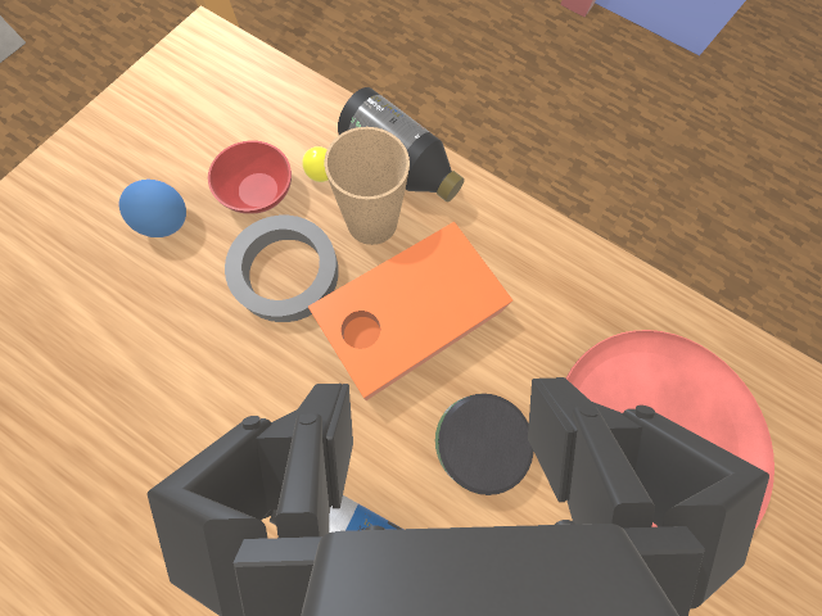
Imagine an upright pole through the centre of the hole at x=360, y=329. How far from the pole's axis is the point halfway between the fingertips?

91 mm

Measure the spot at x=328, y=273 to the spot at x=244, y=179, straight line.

157 mm

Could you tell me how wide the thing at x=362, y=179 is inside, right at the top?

67 mm

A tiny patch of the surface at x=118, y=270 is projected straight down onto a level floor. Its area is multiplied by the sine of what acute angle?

90 degrees

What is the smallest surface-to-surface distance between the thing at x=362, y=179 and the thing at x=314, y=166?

35 mm

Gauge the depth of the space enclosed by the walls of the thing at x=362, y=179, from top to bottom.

101 mm

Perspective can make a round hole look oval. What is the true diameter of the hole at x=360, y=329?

36 mm

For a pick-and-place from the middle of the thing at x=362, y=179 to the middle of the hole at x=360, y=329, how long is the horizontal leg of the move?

131 mm

